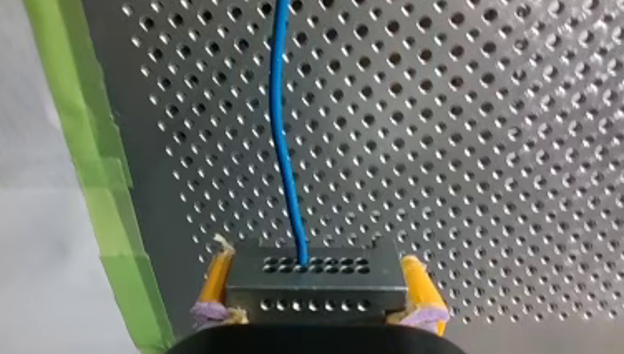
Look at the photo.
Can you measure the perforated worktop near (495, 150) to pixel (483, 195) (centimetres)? Straight line: 3.6 cm.
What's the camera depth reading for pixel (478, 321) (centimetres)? Maybe 43.6 cm.
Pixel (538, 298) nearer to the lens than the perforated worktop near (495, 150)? nope
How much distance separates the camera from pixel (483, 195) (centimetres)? 37.9 cm, roughly.
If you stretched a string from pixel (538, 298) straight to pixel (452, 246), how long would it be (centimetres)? roughly 9.4 cm
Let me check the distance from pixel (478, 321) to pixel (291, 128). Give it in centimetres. About 23.9 cm.
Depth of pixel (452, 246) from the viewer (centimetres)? Looks like 40.2 cm.
